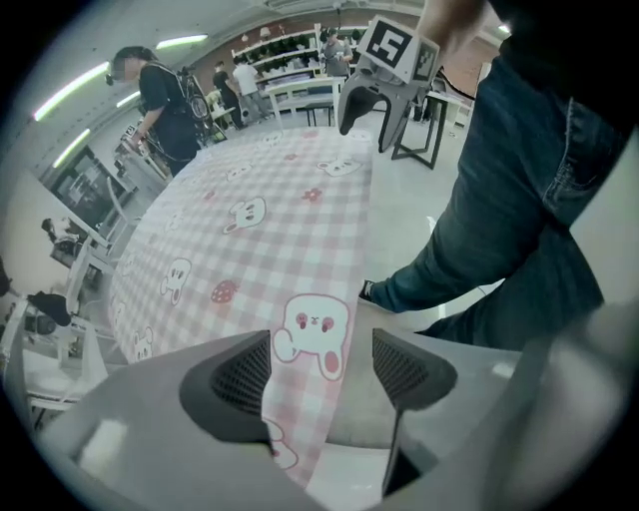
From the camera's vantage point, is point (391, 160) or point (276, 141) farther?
point (391, 160)

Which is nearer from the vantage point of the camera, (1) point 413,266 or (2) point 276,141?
(2) point 276,141

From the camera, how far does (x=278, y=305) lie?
17.1 cm

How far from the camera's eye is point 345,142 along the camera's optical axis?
0.330 meters

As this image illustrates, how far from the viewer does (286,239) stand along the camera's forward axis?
21.4cm

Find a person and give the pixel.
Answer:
[165,101]

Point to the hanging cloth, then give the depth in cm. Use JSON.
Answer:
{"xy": [250, 220], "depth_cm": 24.2}

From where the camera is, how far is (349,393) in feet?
1.962

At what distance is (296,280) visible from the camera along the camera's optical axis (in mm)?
182

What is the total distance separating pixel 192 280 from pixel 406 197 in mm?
1417

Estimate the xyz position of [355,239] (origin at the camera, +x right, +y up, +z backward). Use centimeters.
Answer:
(4.5, 2.2, -19.8)

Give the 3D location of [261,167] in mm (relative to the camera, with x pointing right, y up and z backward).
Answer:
(-151, 218, -324)

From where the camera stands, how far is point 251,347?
0.229 feet

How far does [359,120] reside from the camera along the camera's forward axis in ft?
7.163

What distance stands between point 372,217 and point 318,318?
1047mm

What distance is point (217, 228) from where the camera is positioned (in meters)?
0.246

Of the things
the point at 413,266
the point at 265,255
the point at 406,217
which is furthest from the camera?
the point at 406,217

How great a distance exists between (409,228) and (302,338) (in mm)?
1103

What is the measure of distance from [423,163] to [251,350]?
6.710ft
